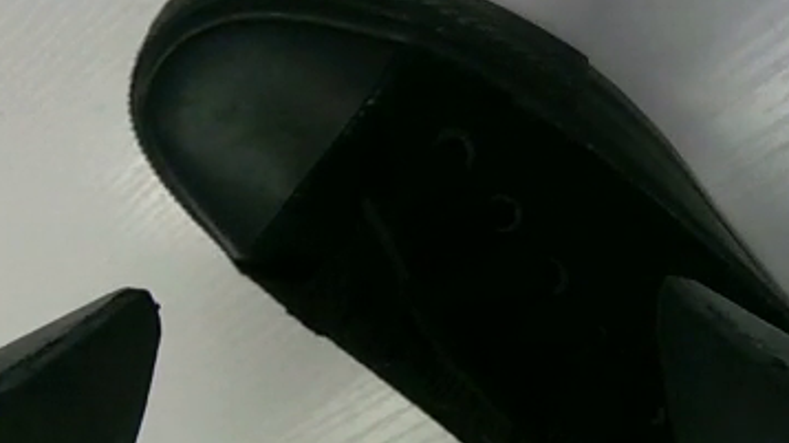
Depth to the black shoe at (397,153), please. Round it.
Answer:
18 centimeters.
